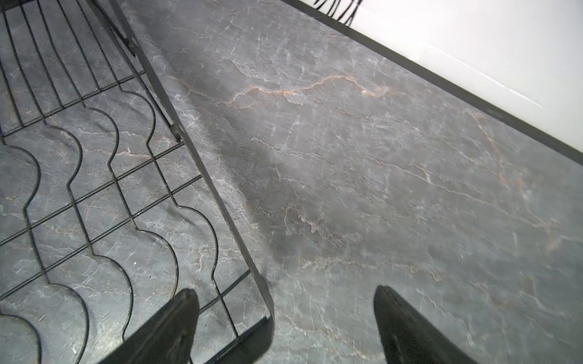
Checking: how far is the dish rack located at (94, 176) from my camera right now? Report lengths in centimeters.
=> Depth: 19.7 centimeters.
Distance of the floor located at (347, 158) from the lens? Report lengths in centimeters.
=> 22.3 centimeters from the camera.
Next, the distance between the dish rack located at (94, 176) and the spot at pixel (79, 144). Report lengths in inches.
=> Best guess: 1.5 inches.
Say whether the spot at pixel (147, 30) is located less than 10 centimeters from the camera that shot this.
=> no
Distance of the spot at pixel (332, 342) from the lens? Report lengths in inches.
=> The depth is 6.9 inches.
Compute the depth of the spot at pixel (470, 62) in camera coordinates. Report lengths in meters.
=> Around 0.256 meters.
